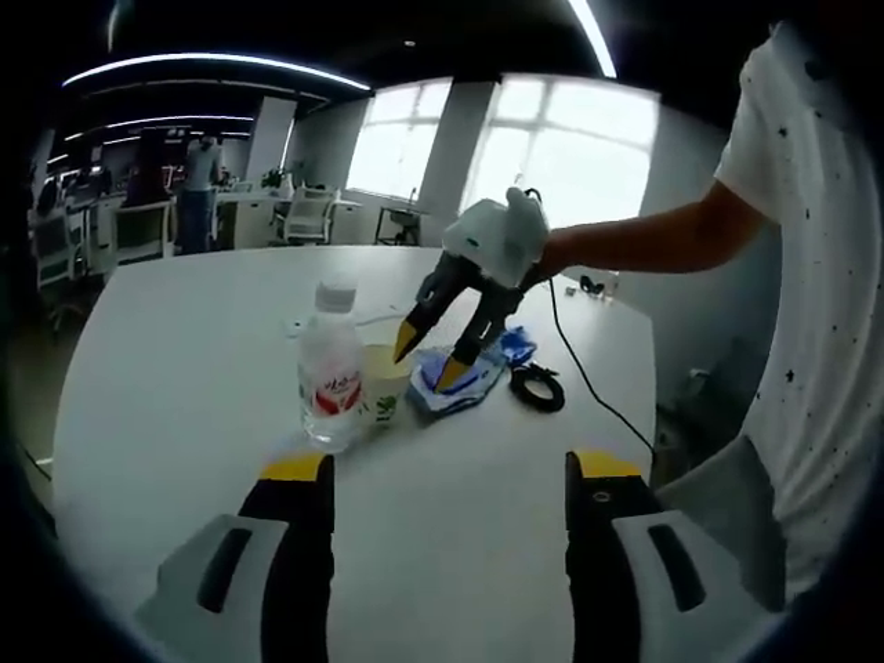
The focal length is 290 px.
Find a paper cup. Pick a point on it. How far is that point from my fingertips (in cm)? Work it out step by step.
Where the fingertips would meet: pixel (444, 440), depth ≈ 12.4 cm
Paper cup: pixel (384, 383), depth ≈ 28.9 cm
Forward = object depth - fingertip depth = 28.9 - 12.4 = 16.5 cm
Right of the fingertips ≈ -6.4 cm
Down from the fingertips ≈ 0.6 cm
Total distance = sqrt(forward^2 + right^2 + down^2) = sqrt(16.5^2 + (-6.4)^2 + 0.6^2) = 17.7 cm
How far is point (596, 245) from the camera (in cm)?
27.7
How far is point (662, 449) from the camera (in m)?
1.433
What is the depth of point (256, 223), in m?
2.427
